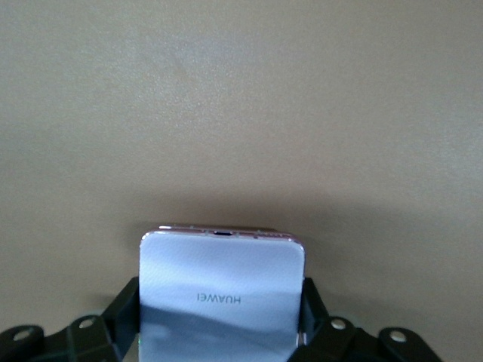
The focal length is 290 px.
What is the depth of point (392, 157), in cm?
14.5
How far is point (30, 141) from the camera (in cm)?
14.1
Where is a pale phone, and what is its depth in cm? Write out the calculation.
Location: (220, 288)
Edge pixels: (139, 293), (300, 294)
Apparent span = √((300 - 139)² + (294 - 293)²) = 161 px
True span ≈ 7.2 cm
Distance = focal length × true span / apparent span = 290 × 7.2 / 161 = 13.0 cm
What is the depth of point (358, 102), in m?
0.142
